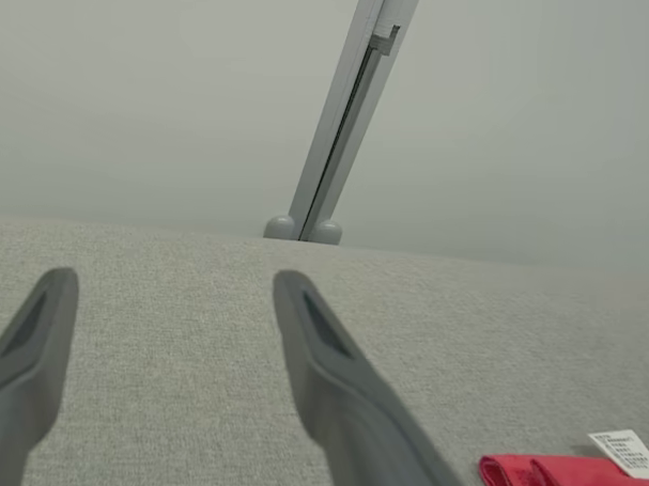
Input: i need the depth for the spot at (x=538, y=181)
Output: 32.8 inches.
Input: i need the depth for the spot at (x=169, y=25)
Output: 22.2 inches.
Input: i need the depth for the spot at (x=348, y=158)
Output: 28.7 inches.
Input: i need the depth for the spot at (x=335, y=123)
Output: 27.4 inches.
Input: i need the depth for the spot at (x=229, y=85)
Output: 24.5 inches.
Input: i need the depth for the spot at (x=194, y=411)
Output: 9.1 inches.
